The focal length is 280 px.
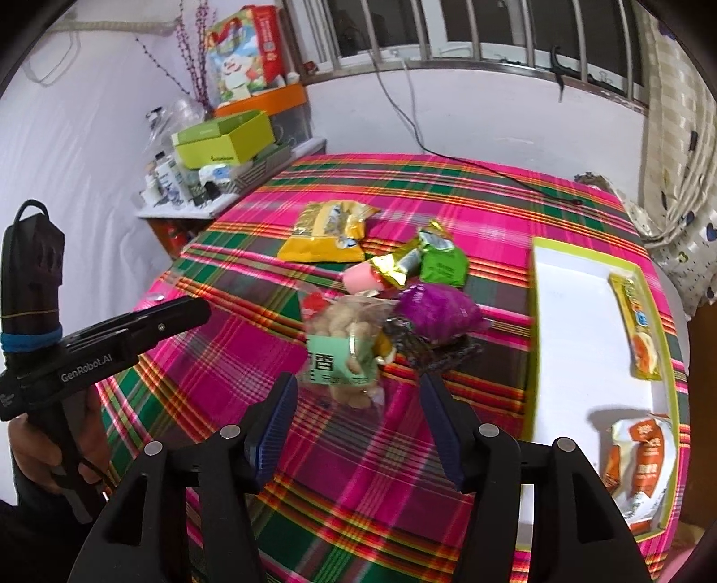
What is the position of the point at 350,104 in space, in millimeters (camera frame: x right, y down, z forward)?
(-22, -616, 684)

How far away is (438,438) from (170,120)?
3.379 ft

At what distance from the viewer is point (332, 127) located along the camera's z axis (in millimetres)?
773

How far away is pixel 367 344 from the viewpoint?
0.599 feet

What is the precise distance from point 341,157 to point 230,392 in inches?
22.45

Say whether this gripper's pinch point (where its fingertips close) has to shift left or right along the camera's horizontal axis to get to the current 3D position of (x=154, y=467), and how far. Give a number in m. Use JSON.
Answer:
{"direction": "left", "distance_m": 0.058}

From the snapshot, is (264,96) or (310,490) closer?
(310,490)

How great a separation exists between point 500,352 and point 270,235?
34.8 centimetres

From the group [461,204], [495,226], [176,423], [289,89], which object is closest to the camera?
[176,423]

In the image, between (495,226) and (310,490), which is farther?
(495,226)

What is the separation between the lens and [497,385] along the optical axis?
19.1 centimetres

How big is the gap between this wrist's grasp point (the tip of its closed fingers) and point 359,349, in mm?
45

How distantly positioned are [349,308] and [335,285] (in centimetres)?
10.9

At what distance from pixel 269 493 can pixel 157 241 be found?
1.292 meters

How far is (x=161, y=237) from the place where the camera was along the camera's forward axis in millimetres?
1006

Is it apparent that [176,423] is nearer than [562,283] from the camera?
Yes

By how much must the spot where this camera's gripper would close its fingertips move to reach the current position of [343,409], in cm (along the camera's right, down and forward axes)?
(-1.2, 4.5, 7.5)

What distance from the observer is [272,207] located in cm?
46.1

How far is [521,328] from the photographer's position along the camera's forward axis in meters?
0.218

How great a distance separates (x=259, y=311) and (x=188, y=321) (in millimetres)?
138

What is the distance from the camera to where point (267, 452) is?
0.239 feet

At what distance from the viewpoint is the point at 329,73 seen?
0.632 meters

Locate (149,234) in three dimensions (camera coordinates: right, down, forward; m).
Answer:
(-0.953, -0.323, 0.964)

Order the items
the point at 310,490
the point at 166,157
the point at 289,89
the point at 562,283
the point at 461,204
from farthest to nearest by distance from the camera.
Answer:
the point at 289,89 > the point at 166,157 > the point at 461,204 > the point at 562,283 > the point at 310,490

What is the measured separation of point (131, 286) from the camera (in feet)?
3.131

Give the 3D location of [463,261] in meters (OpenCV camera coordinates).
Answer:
(0.098, -0.040, 0.241)

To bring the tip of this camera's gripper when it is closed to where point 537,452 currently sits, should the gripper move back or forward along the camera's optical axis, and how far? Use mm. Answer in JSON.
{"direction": "back", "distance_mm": 65}
